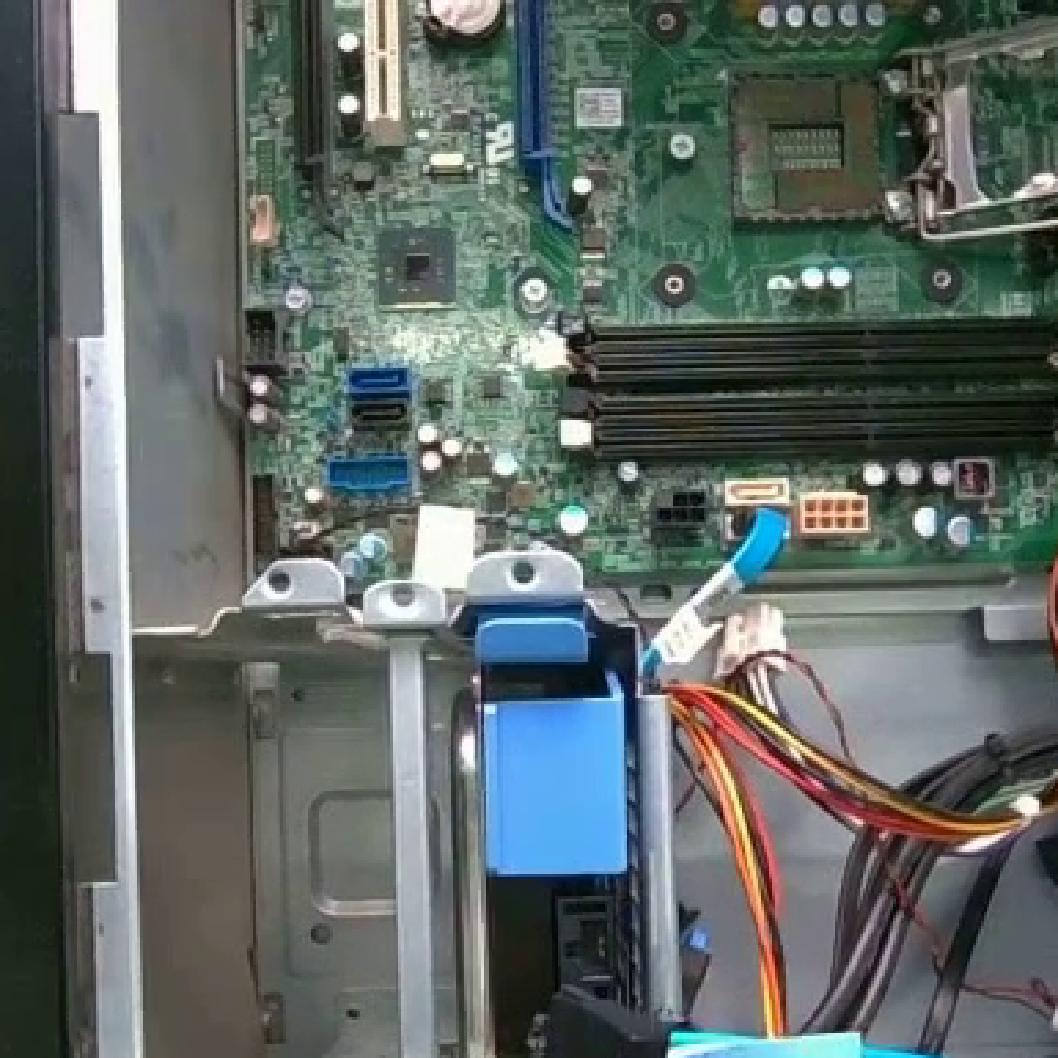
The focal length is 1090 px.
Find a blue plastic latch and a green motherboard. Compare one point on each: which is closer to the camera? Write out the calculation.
Blue plastic latch: at (553, 754), depth ≈ 16.2 cm
Green motherboard: at (589, 171), depth ≈ 30.5 cm
Comparison: 16.2 < 30.5
Closer: blue plastic latch
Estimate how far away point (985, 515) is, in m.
0.304
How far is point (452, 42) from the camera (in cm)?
30.5
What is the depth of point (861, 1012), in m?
0.252
